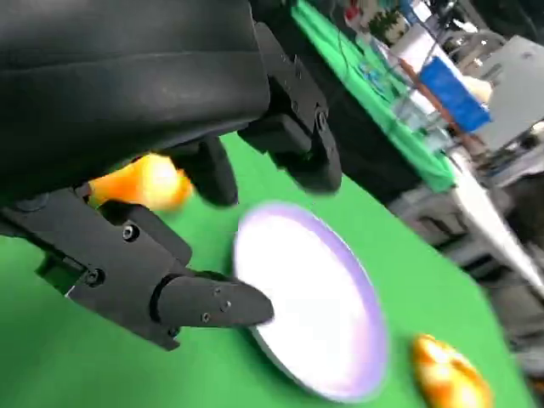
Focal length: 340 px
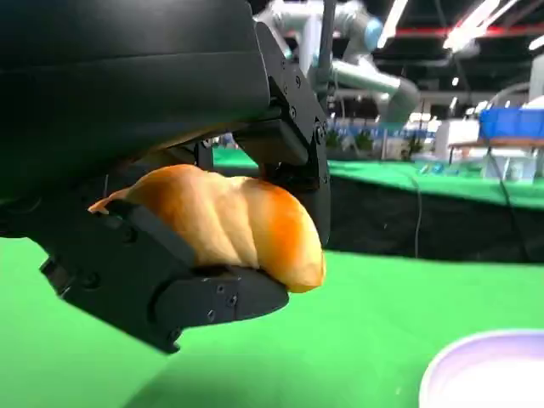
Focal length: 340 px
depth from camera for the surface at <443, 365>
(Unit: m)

0.186 m

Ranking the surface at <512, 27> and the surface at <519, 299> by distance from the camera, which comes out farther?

the surface at <512, 27>

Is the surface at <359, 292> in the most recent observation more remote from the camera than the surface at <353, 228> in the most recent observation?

no

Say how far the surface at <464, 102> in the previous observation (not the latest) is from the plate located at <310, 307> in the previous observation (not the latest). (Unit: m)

0.841 m

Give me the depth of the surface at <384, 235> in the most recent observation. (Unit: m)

0.733 m

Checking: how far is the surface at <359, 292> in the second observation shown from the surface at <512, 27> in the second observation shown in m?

6.476 m

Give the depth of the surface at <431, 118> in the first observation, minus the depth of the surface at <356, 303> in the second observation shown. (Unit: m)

0.628 m

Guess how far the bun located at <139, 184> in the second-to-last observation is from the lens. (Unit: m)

0.240 m

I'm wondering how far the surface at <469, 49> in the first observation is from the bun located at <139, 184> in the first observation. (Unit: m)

5.276 m

